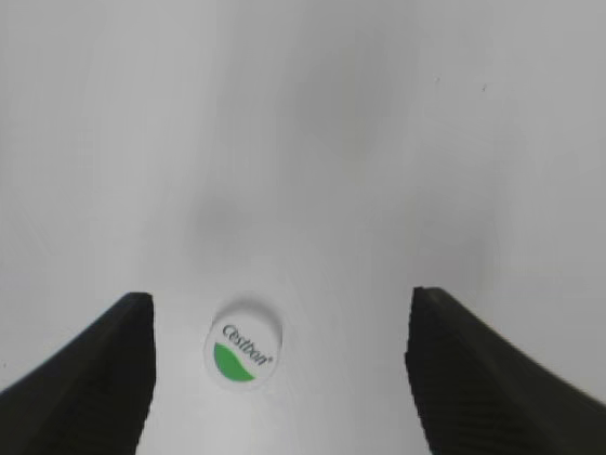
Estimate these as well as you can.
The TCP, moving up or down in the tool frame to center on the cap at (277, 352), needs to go 67mm down.
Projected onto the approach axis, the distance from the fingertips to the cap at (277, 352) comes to 76mm.
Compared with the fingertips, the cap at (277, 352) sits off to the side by 1mm to the left.
